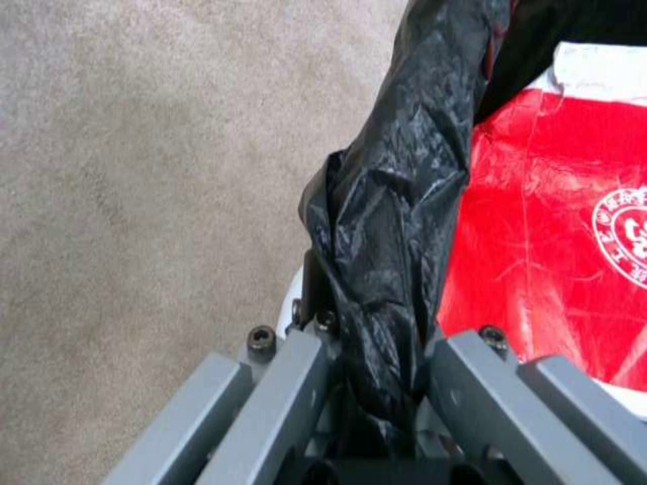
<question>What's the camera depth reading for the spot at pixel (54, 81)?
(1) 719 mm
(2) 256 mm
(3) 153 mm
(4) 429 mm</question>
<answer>(4)</answer>
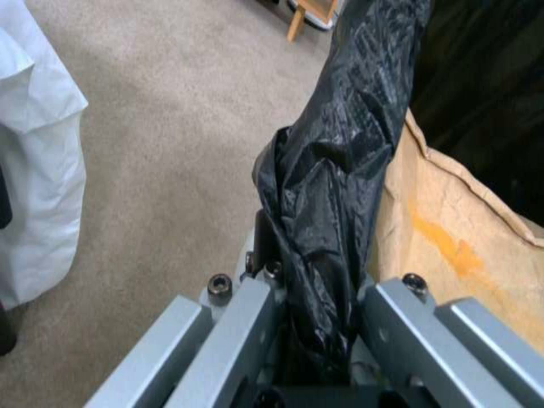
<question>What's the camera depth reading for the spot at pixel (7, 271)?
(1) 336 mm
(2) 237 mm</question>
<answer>(1)</answer>
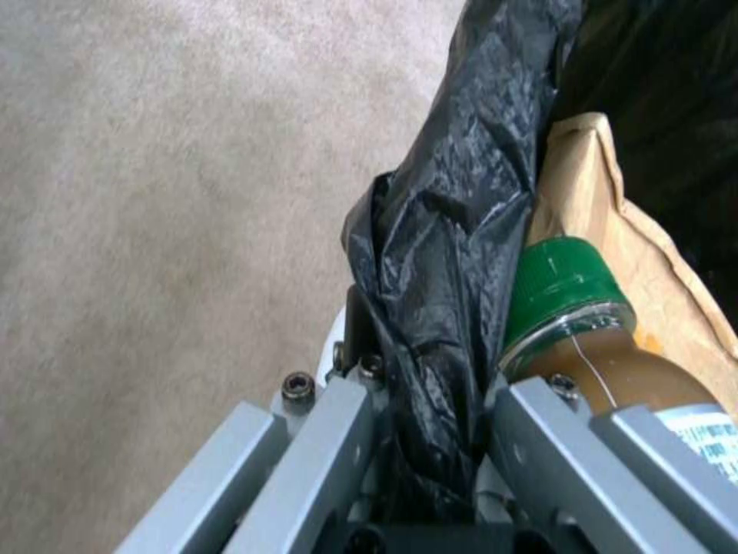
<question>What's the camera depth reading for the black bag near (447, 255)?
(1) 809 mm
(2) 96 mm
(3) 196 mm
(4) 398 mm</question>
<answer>(2)</answer>
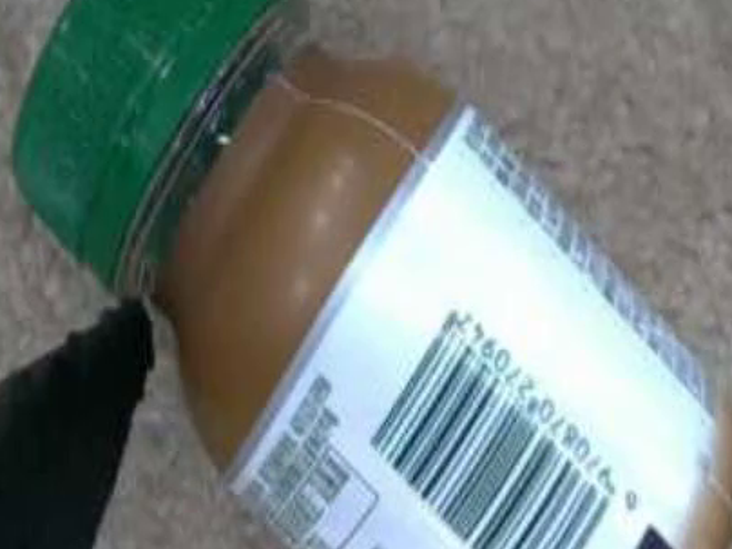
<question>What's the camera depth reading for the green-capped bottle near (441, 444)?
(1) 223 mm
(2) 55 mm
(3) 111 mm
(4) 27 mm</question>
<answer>(3)</answer>
